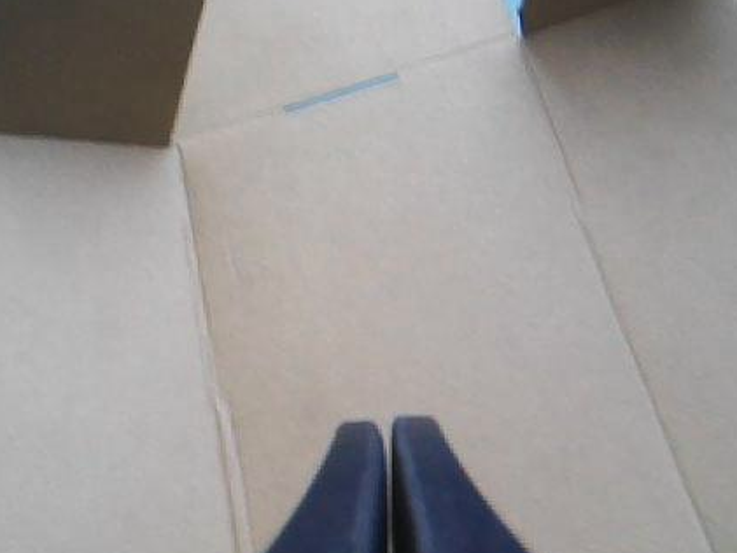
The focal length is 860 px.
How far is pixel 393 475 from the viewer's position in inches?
4.03

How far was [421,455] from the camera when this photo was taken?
104 mm

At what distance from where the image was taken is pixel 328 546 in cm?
8.5

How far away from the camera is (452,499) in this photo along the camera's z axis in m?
0.094
